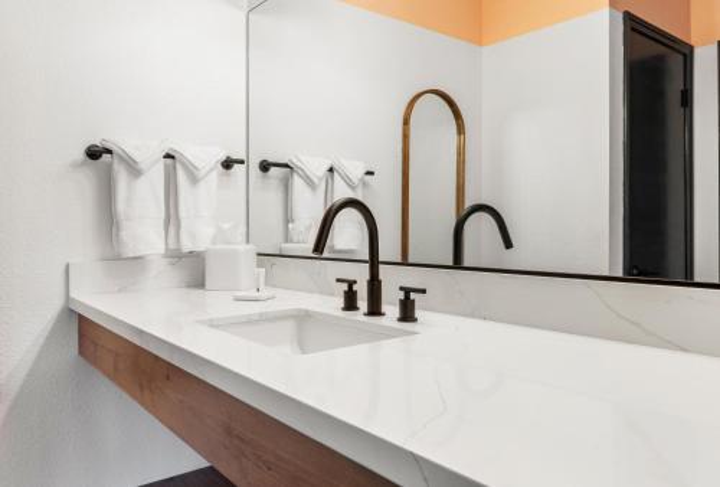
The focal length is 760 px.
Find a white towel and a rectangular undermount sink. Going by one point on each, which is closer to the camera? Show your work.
White towel: at (137, 198), depth ≈ 221.9 cm
Rectangular undermount sink: at (306, 330), depth ≈ 196.1 cm
Comparison: 196.1 < 221.9
Closer to the camera: rectangular undermount sink
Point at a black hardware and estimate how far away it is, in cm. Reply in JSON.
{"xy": [105, 152], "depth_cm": 221.0}
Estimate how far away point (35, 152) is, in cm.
213.7
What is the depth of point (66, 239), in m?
2.196
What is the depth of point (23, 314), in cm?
214.1
